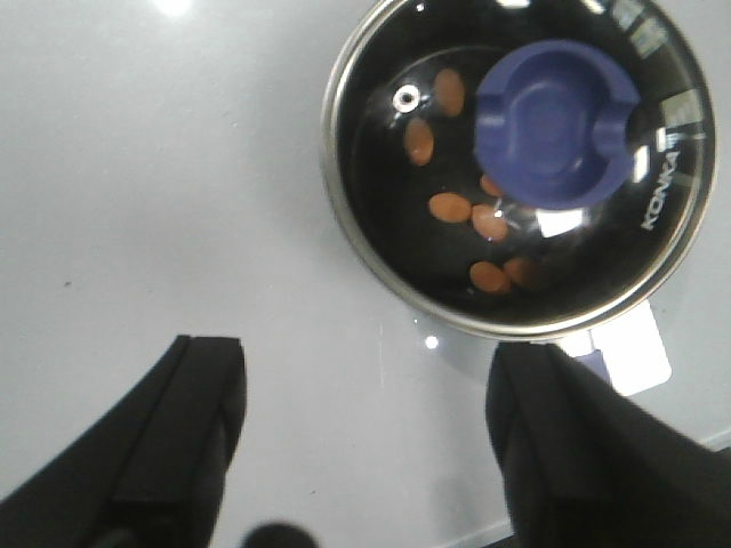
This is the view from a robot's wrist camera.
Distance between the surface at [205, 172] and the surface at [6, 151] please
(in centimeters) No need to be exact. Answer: 11 cm.
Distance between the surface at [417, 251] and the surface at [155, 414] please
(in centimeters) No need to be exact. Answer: 25 cm.
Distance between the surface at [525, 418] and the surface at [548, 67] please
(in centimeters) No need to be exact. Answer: 14 cm.
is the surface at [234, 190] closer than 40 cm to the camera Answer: Yes.
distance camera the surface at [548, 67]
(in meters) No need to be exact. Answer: 0.20 m.
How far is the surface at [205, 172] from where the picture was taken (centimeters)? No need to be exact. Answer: 33 cm.
